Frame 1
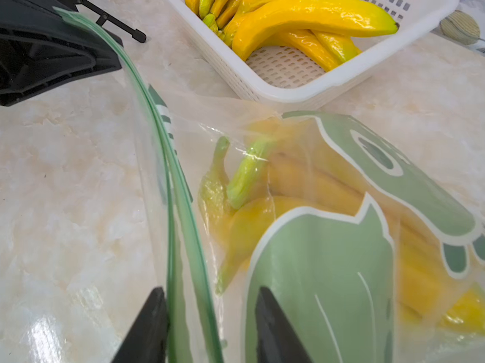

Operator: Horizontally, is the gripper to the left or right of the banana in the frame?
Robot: left
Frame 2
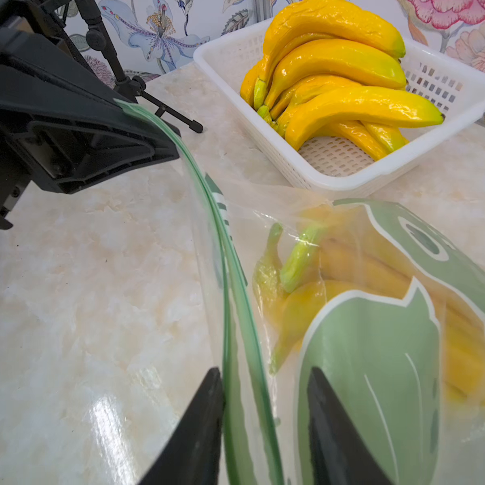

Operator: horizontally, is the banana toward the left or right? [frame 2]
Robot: right
